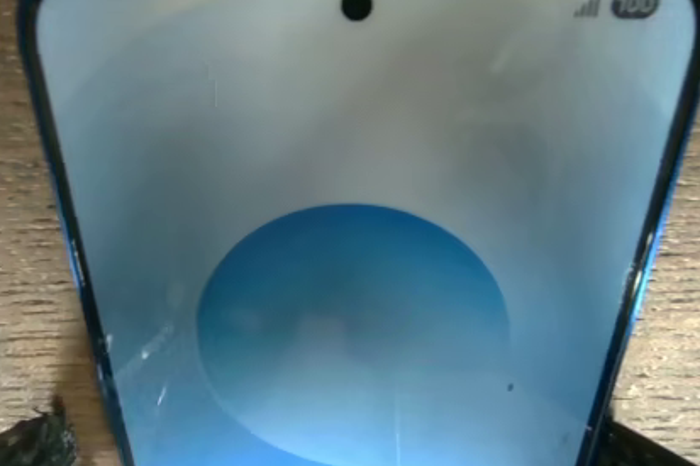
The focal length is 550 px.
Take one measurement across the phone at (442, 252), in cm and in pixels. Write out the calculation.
Real size ≈ 7.6 cm
Edges: (70, 252), (653, 252)
Apparent size = 653 - 70 = 583 px
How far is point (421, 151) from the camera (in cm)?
6.4
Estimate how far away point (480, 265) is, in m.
0.071
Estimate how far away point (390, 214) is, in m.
0.068
